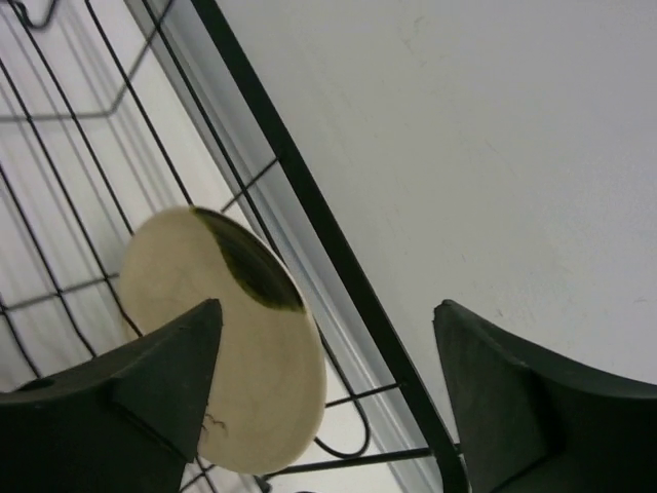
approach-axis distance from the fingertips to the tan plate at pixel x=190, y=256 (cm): 5.9
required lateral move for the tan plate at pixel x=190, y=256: left
